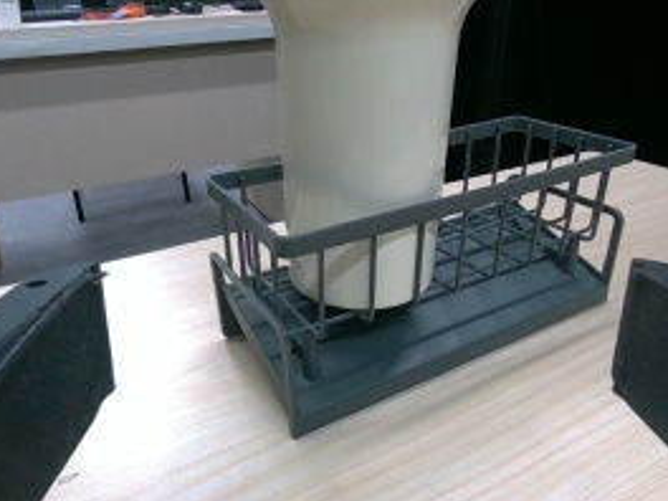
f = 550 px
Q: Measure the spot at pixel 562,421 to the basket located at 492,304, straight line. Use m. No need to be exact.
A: 0.08
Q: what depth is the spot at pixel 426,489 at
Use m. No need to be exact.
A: 0.23
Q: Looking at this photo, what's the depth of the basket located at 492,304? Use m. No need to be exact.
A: 0.33
